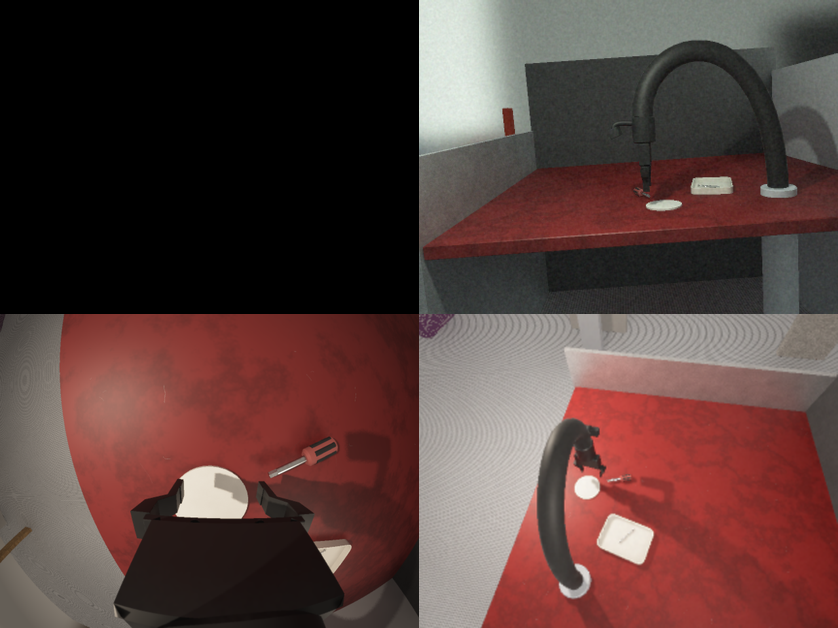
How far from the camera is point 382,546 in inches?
10.18

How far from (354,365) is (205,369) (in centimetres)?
19.7

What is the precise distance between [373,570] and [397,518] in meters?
0.224

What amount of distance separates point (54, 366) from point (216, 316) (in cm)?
119.3

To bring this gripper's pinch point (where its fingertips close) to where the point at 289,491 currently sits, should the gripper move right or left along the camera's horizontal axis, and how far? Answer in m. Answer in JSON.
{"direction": "right", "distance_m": 0.090}

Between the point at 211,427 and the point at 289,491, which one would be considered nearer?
the point at 211,427

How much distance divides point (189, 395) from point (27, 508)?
2.055m

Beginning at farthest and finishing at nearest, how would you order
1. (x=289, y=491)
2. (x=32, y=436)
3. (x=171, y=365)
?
(x=32, y=436)
(x=289, y=491)
(x=171, y=365)

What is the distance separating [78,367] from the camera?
0.472 ft

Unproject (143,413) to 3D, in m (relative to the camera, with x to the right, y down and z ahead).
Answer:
(-0.071, -0.061, 0.168)

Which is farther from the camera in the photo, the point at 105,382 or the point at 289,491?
the point at 289,491

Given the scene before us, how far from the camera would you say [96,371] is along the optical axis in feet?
0.487

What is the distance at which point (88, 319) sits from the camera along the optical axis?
119mm

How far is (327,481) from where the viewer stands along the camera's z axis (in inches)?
7.59

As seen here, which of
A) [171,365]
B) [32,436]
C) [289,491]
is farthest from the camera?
[32,436]

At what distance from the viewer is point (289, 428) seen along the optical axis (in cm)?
17.2

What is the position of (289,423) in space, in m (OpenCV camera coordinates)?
(0.088, -0.052, 0.169)

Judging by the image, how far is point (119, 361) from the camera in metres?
0.146

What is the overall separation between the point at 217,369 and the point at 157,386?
6.3cm

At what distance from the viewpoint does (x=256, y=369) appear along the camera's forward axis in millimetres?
151

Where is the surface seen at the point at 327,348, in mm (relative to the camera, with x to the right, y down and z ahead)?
(141, -147, 134)

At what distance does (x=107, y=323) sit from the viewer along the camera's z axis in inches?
4.95

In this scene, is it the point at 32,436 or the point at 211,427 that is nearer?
the point at 211,427

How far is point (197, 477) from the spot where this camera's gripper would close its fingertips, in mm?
47

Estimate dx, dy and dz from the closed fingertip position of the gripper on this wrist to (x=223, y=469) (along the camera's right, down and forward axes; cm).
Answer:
(0.4, -1.7, 3.7)

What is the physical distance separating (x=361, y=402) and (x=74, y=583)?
282.3cm
